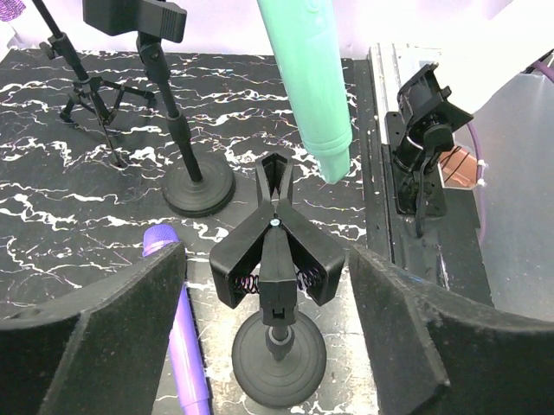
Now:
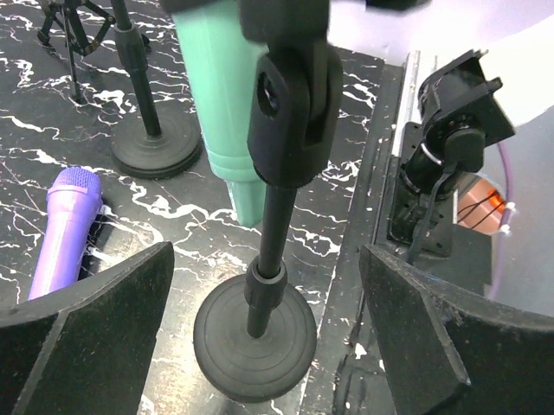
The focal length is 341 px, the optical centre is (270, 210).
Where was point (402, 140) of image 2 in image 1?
[387, 129]
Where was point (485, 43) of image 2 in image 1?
[431, 26]
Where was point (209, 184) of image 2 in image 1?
[252, 207]
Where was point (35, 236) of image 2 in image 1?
hidden
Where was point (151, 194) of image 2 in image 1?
[211, 228]
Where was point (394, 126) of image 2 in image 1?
[376, 117]
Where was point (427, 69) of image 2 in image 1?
[388, 57]
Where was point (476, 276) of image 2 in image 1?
[468, 224]
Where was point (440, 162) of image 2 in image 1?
[422, 148]
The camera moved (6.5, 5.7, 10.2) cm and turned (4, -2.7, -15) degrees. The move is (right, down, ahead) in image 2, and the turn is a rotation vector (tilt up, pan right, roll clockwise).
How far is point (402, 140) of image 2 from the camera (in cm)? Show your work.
Match in image 1: (387, 129)
Lens distortion: small
Corrected for the turn = (387, 129) rotated by (-4, 2.7, 15) degrees = (418, 187)
Parallax in y = 187 - 140 = 47 px
Pixels from centre = 187 - 210 = -23 px
Depth = (focal length * move down - pixels from centre * move ahead) / parallax = (341 * 5.7 - (-23) * 10.2) / 47 = (1943.7 - (-234.6)) / 47 = 2178.3 / 47 = 46.3 cm
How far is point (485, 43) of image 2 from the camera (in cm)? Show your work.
Match in image 1: (431, 26)
Lens distortion: small
Corrected for the turn = (431, 26) rotated by (-4, 2.7, 15) degrees = (485, 100)
Parallax in y = 100 - 43 = 57 px
Pixels from centre = 100 - 210 = -110 px
Depth = (focal length * move down - pixels from centre * move ahead) / parallax = (341 * 5.7 - (-110) * 10.2) / 57 = (1943.7 - (-1122)) / 57 = 3065.7 / 57 = 53.8 cm
